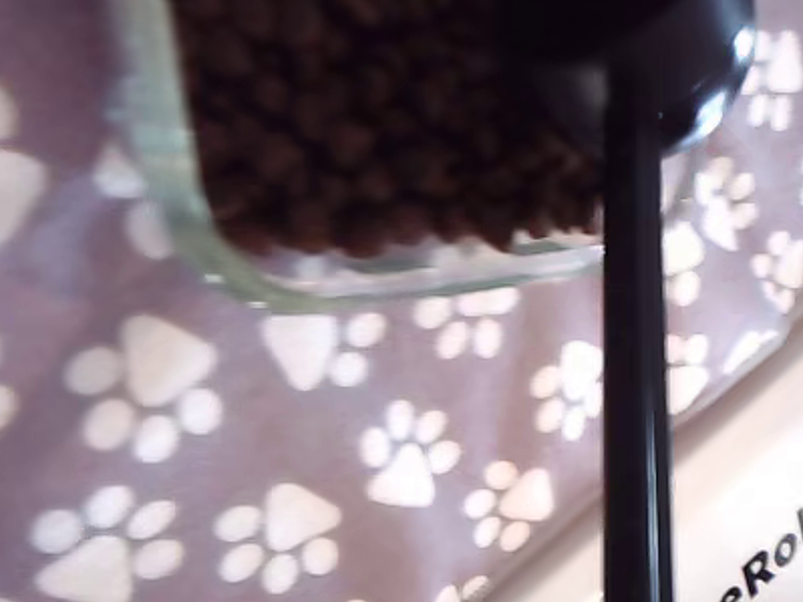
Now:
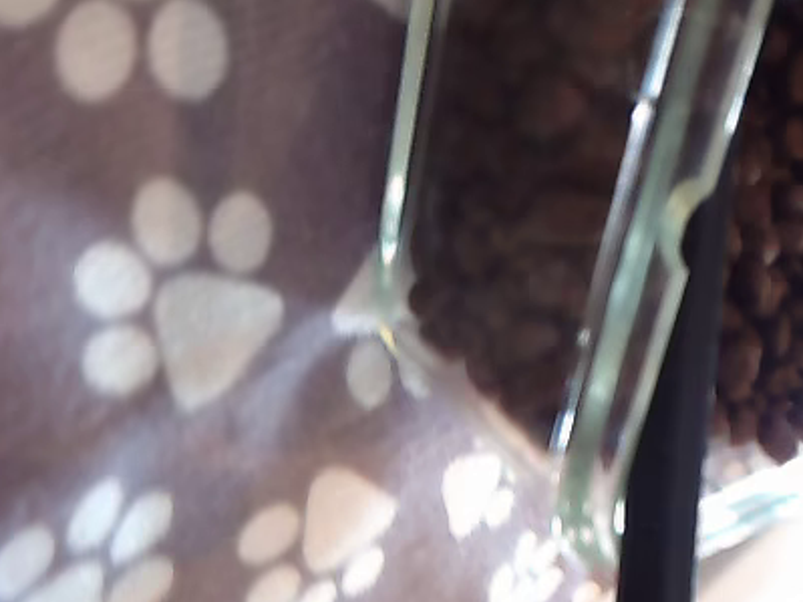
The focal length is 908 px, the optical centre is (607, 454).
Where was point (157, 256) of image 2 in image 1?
out of view
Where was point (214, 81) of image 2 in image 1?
out of view
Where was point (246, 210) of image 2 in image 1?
out of view
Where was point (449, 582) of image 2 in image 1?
[311, 437]
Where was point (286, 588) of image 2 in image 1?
[123, 425]
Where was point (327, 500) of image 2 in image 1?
[137, 343]
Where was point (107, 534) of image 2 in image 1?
out of view
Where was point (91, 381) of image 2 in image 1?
out of view
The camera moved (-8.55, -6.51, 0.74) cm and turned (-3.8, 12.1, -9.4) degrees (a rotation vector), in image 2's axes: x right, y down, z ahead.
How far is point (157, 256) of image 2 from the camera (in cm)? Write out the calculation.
In image 1: out of view, so can't triangulate
Depth by eye ≈ 12.3 cm
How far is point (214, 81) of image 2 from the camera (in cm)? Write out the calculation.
In image 1: out of view, so can't triangulate
Depth by eye ≈ 11.8 cm
